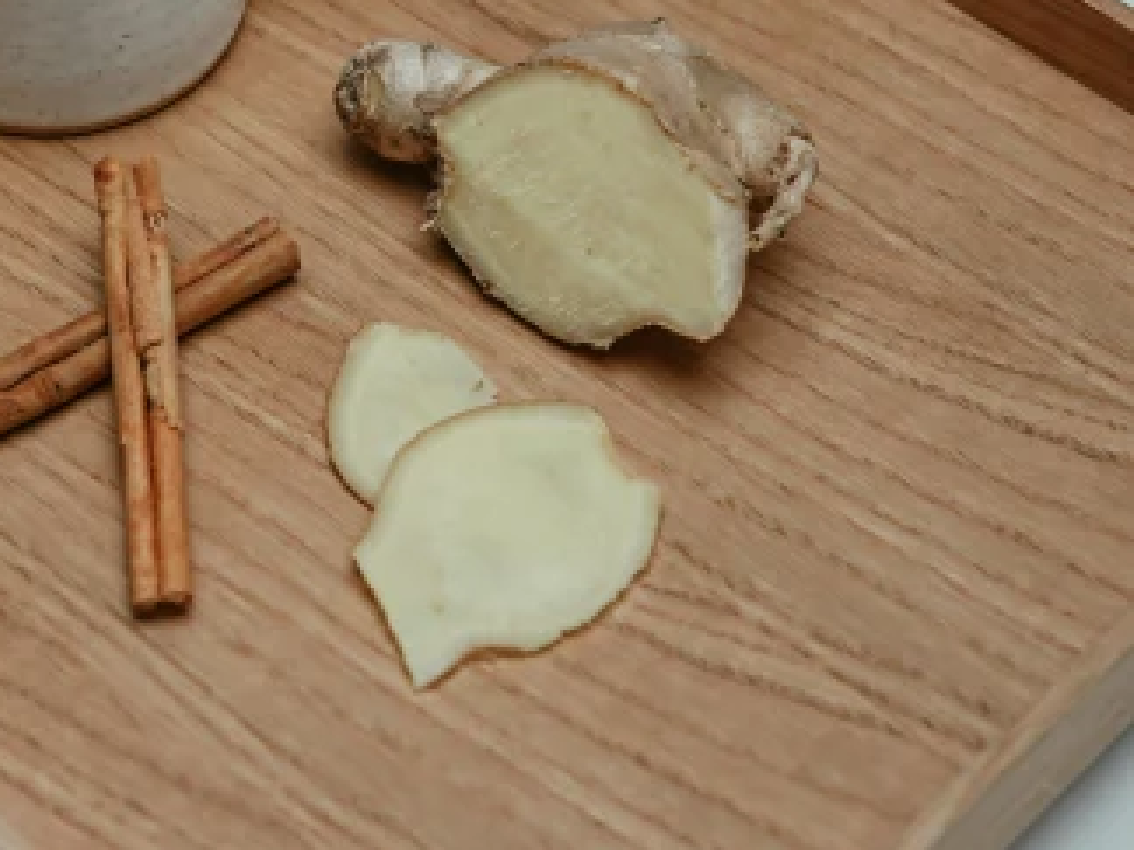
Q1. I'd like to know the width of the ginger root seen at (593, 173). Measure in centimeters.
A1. 5.4 centimeters

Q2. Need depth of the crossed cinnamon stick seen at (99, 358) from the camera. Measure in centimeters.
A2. 87.2 centimeters

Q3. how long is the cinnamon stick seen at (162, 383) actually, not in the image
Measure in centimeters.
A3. 7.6 centimeters

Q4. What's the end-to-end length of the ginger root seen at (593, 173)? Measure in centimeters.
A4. 8.0 centimeters

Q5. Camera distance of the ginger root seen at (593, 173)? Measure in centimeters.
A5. 87.6 centimeters

